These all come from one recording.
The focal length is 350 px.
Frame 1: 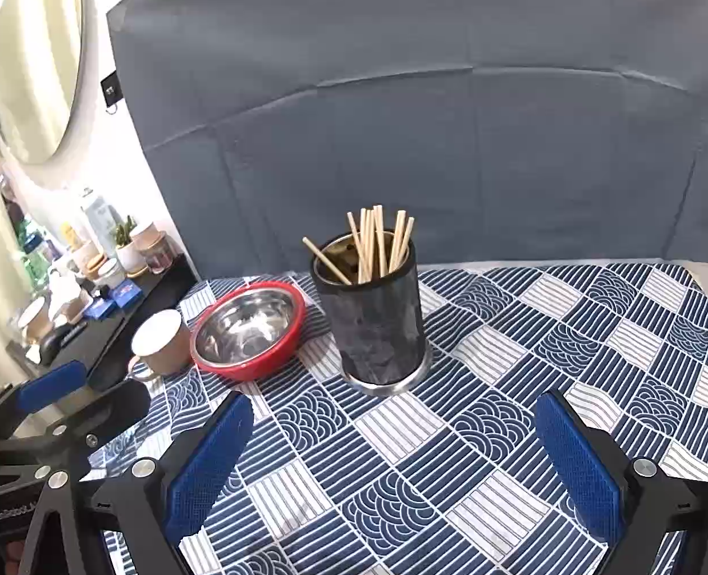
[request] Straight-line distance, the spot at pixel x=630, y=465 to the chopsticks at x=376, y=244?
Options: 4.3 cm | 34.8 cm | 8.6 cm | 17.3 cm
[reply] 34.8 cm
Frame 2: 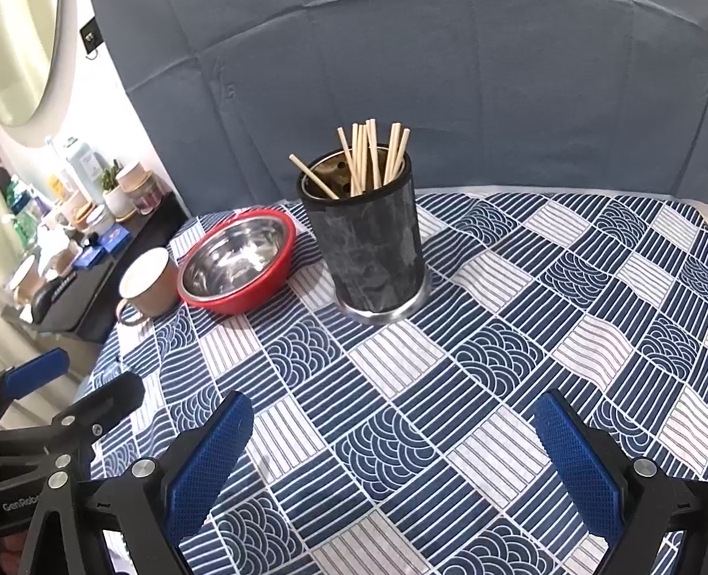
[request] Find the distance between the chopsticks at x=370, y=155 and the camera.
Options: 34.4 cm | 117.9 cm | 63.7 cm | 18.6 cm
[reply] 34.4 cm
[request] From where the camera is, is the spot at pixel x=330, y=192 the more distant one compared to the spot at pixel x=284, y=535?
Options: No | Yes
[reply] Yes
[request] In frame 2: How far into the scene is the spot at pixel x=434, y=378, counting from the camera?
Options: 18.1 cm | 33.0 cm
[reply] 33.0 cm
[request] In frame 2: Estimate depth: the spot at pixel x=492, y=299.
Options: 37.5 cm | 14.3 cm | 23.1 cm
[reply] 37.5 cm
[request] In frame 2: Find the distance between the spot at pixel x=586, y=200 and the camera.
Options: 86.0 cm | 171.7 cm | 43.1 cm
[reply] 43.1 cm
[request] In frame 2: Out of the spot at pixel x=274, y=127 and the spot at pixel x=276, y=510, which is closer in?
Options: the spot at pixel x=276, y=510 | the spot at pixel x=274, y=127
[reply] the spot at pixel x=276, y=510
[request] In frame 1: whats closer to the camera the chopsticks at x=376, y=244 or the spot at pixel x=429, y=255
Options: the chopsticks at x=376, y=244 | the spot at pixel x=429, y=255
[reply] the chopsticks at x=376, y=244
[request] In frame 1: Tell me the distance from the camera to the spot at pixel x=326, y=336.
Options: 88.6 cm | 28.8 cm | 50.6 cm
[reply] 50.6 cm
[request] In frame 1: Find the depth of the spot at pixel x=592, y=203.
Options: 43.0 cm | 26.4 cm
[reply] 43.0 cm
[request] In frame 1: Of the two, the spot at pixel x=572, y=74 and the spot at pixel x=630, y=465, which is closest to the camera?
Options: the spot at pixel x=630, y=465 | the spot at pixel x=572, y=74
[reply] the spot at pixel x=630, y=465
